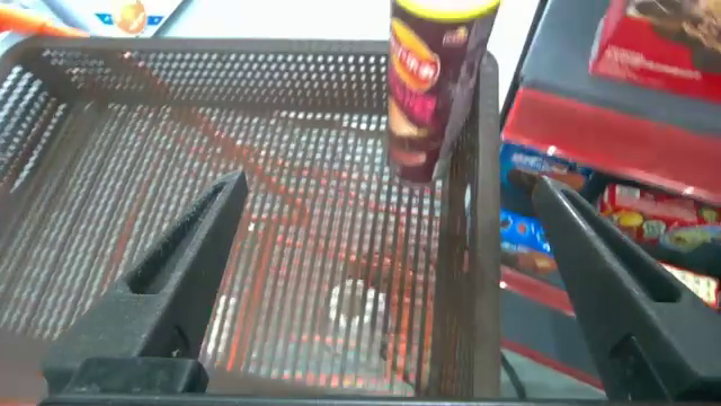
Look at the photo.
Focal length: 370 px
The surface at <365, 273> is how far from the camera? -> 14.1 inches.
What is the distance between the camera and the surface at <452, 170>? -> 14.7 inches.
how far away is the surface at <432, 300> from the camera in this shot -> 13.4 inches.
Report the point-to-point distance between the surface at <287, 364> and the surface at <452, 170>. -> 9.6 inches.
